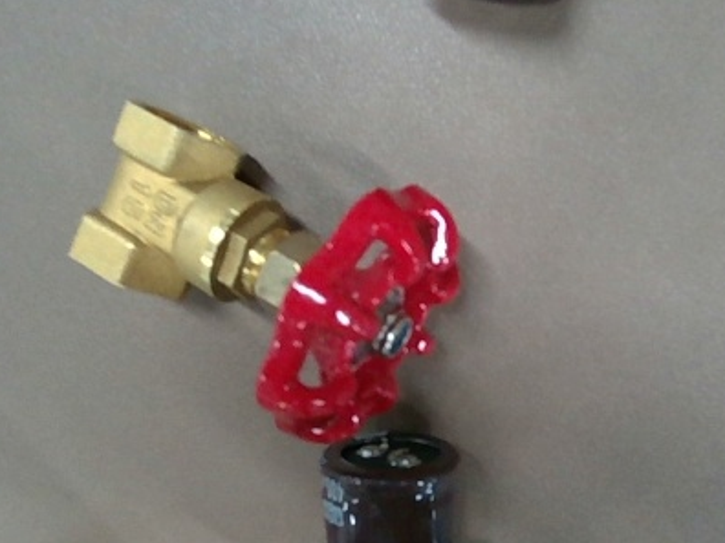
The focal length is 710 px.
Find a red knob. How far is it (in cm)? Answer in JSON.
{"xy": [354, 308], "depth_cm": 11.5}
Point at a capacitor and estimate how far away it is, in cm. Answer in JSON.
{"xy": [387, 481], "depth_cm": 13.6}
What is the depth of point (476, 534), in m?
0.169
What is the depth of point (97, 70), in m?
0.155
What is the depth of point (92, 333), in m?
0.167
